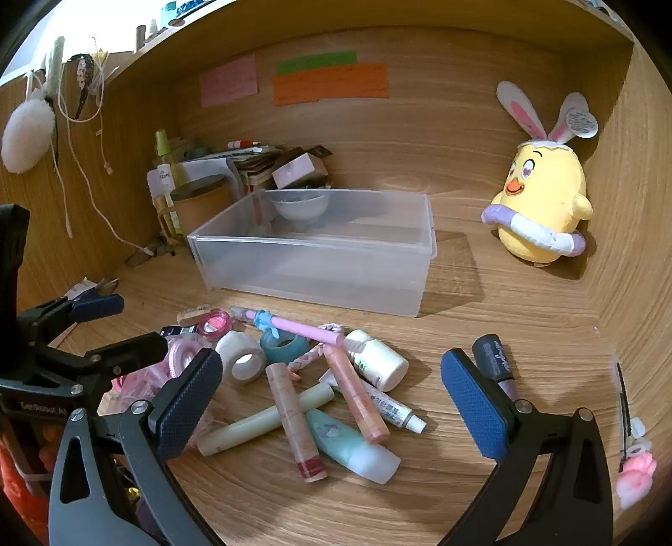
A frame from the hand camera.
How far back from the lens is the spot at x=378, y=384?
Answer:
16.9 centimetres
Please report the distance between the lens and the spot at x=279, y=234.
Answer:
41.0 centimetres
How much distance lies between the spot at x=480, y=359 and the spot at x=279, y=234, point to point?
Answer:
34.0 centimetres
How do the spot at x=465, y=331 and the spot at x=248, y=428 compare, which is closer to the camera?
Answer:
The spot at x=248, y=428
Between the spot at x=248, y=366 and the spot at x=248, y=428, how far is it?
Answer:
5.1 centimetres
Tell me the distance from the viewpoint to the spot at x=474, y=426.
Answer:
7.0 centimetres
